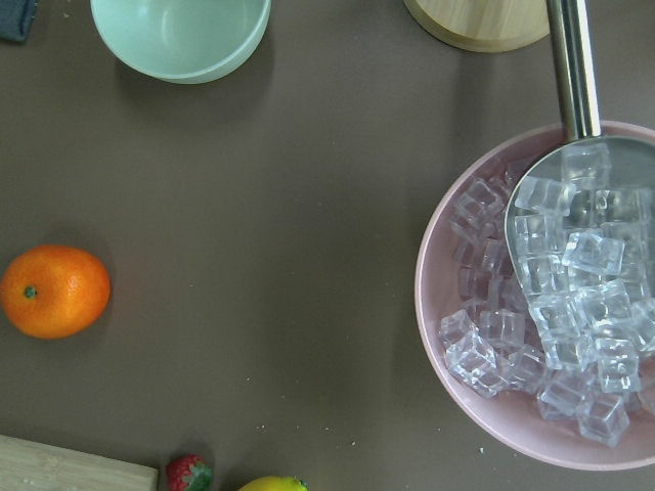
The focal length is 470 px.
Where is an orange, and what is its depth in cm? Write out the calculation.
Pixel: (55, 286)
Edges: (55, 244), (55, 338)
Apparent size = 338 - 244 = 94 px
Physical size ~ 7.0 cm
Depth = focal length * physical size / apparent size = 470 * 7.0 / 94 = 35.0 cm
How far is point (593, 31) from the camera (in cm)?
36.8
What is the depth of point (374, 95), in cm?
38.0
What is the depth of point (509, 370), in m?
0.31
